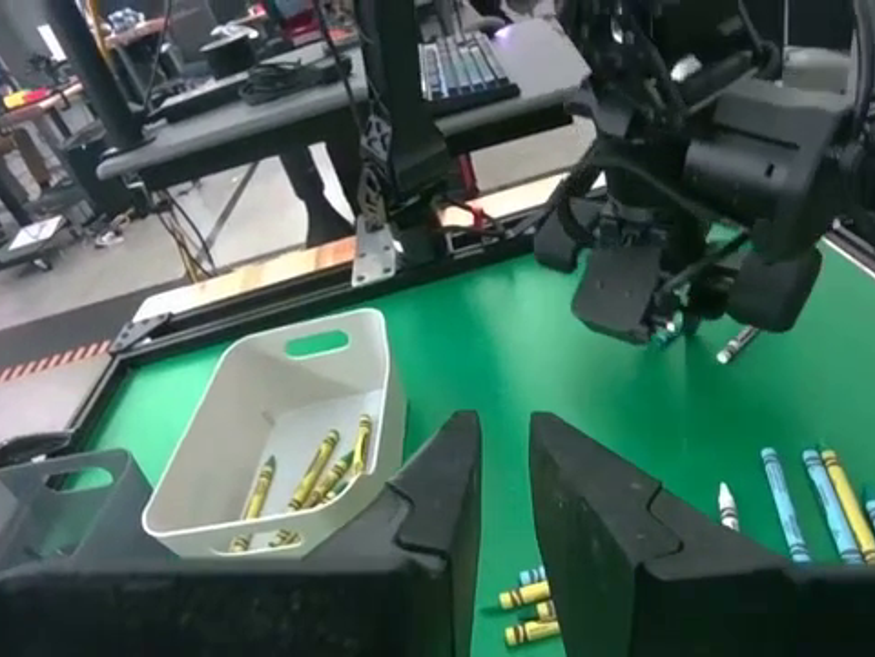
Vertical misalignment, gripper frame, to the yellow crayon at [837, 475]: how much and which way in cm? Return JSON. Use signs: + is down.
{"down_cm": 13.2}
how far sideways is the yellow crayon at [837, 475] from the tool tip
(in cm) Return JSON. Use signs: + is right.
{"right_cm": 20.7}
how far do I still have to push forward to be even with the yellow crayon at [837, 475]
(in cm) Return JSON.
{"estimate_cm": 18.8}
